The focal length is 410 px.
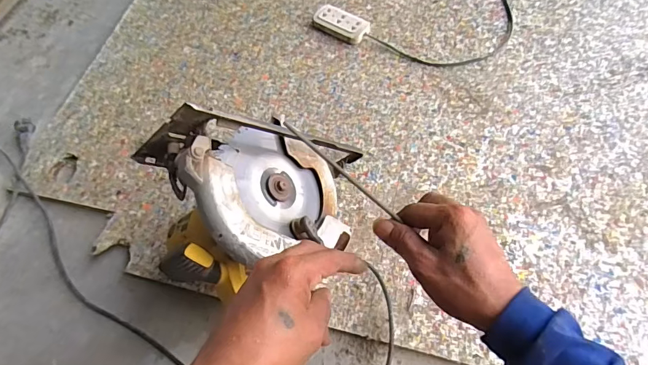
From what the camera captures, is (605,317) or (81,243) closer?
(605,317)

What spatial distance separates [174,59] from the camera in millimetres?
855

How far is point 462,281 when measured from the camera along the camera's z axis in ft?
0.990

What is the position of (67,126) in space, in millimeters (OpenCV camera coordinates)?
(-491, -108, 797)

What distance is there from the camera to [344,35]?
829 mm

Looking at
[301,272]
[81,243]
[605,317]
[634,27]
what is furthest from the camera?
[634,27]

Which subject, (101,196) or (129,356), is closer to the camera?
(129,356)

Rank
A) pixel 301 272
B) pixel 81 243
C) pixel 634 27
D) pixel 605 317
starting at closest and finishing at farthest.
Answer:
pixel 301 272 < pixel 605 317 < pixel 81 243 < pixel 634 27

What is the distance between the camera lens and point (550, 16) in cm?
81.4

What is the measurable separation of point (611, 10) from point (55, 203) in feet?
3.642

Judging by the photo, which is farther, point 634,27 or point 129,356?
point 634,27

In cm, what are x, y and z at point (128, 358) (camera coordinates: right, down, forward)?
(-29.2, 26.3, 62.8)

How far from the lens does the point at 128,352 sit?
63.1 centimetres

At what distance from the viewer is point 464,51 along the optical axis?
795mm

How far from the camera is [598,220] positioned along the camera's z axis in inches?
24.89

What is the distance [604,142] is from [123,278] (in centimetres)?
82.9

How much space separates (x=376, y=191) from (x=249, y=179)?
26.6 centimetres

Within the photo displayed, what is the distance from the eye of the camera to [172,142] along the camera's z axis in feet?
1.554

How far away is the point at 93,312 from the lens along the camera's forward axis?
0.652 m

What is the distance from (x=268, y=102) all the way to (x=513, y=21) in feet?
1.712

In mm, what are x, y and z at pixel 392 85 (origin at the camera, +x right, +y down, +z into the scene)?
(131, -185, 780)

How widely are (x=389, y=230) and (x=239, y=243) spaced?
6.69 inches

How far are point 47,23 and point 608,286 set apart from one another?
47.47 inches
